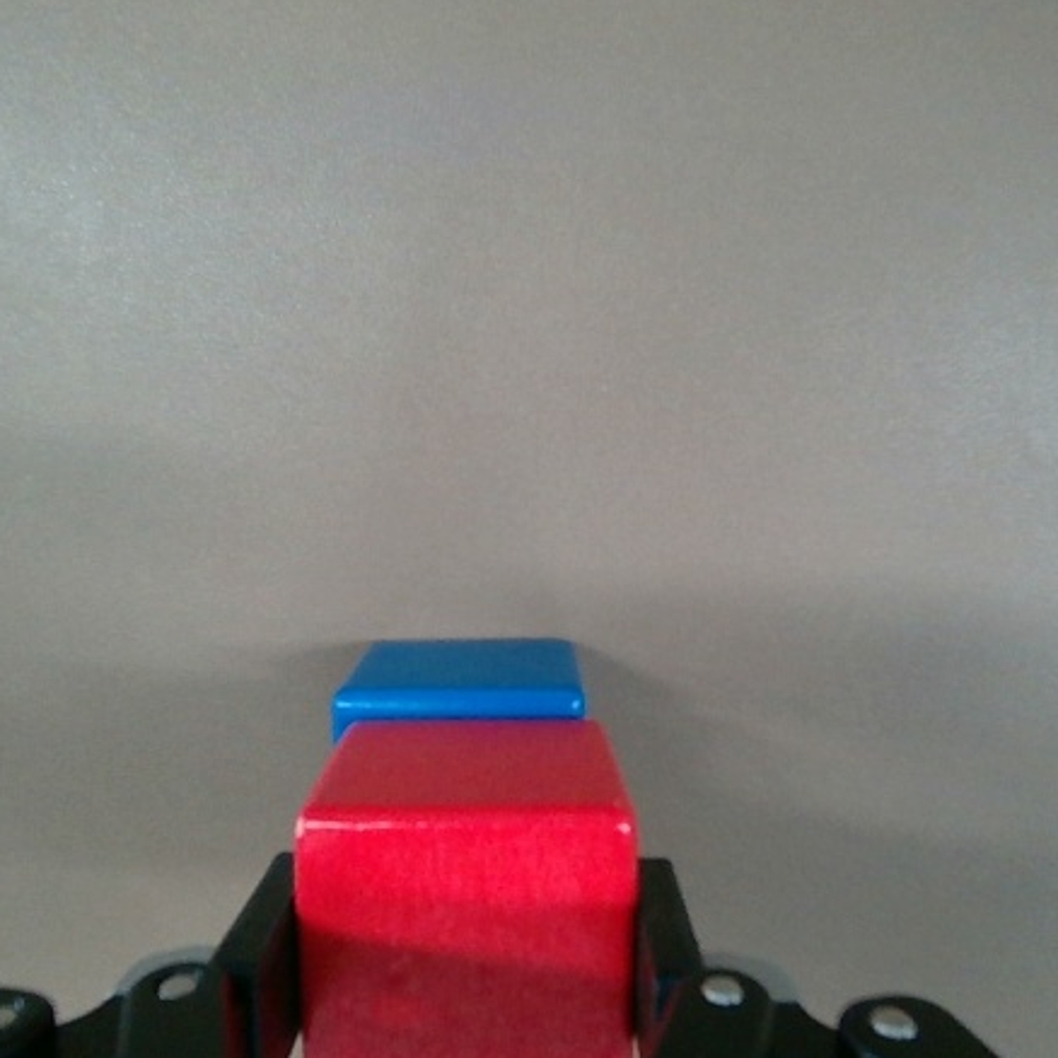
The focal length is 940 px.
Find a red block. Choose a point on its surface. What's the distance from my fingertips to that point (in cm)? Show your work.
Where the fingertips would meet: pixel (480, 909), depth ≈ 16.4 cm
Red block: pixel (464, 849), depth ≈ 13.6 cm
Forward = object depth - fingertip depth = 13.6 - 16.4 = -2.8 cm
Right of the fingertips ≈ -0.1 cm
Down from the fingertips ≈ -1.9 cm
Straight-line distance = √(forward² + right² + down²) = √((-2.8)² + (-0.1)² + (-1.9)²) = 3.4 cm
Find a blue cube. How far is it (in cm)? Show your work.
Position in the image: (474, 675)
Opposite edges: (337, 692), (578, 671)
Span in the image = √((578 - 337)² + (692 - 671)²) = 242 px
Physical span ≈ 5.1 cm
Depth = focal length · physical span / span in the image = 940 · 5.1 / 242 = 19.8 cm
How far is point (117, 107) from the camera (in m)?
0.211
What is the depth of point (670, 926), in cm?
13.2
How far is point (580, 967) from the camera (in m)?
0.137
